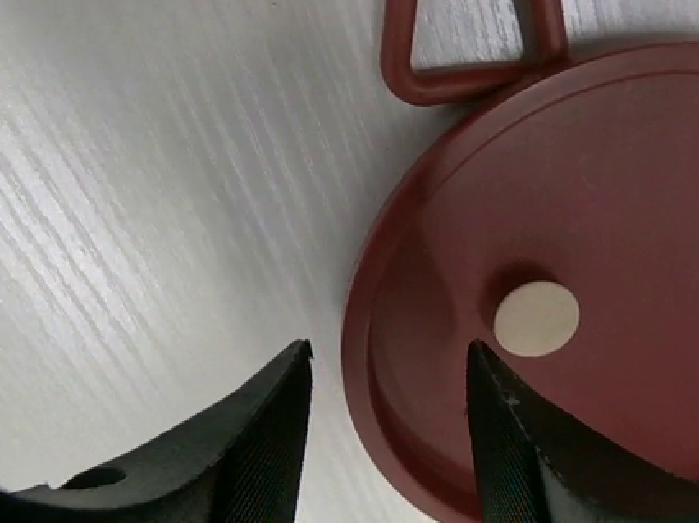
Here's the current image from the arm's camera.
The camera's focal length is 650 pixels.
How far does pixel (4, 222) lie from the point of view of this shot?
Roughly 15.4 cm.

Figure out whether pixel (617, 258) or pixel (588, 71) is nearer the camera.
It's pixel (588, 71).

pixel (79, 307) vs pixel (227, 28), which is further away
Pixel (79, 307) is further.

